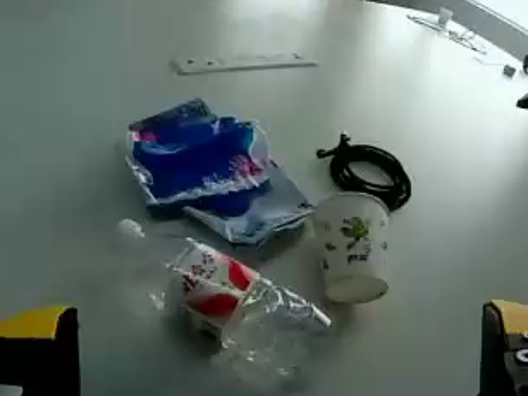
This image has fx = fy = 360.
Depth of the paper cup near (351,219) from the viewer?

29.7 cm

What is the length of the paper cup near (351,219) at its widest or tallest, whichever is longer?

9.4 cm

